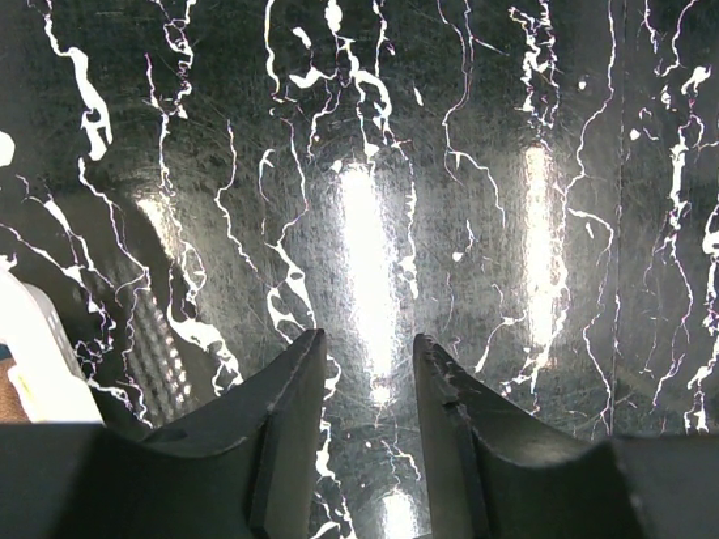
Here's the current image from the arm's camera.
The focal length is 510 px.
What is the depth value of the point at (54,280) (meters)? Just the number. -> 0.269
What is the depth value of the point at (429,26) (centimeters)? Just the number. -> 27.7
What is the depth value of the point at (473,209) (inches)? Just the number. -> 12.0
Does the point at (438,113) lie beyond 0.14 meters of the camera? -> Yes.
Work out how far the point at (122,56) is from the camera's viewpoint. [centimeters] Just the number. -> 25.3
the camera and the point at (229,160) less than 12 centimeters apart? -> No.
